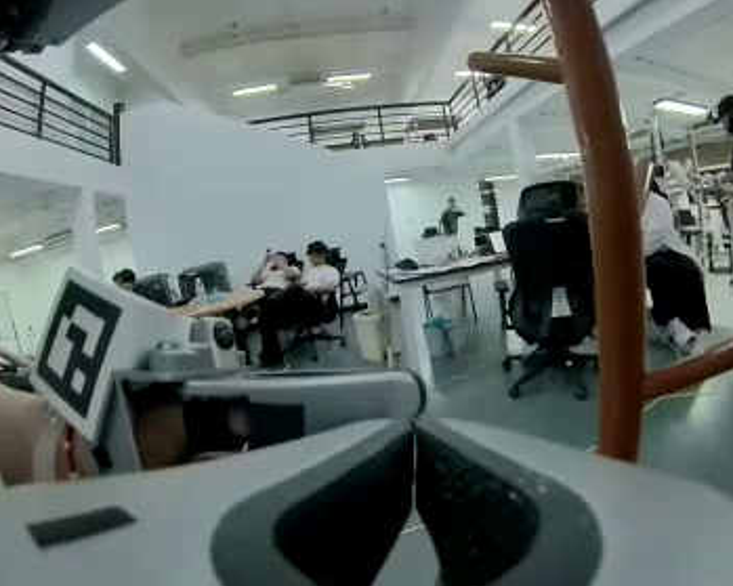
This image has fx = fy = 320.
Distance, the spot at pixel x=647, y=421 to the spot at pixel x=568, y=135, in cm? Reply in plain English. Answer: In the real scene, the spot at pixel x=647, y=421 and the spot at pixel x=568, y=135 are separated by 514.3 cm, point to point.
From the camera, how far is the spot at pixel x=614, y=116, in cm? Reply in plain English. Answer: Measured from the camera, the spot at pixel x=614, y=116 is 13.0 cm away.
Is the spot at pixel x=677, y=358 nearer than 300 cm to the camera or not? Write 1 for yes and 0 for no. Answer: 1
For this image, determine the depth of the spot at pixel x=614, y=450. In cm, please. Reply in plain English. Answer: The camera sees the spot at pixel x=614, y=450 at a depth of 16.5 cm.
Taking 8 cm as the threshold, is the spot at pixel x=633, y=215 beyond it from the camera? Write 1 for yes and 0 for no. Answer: 1
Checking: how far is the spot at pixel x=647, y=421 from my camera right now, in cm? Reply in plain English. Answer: The spot at pixel x=647, y=421 has a depth from the camera of 113.3 cm.
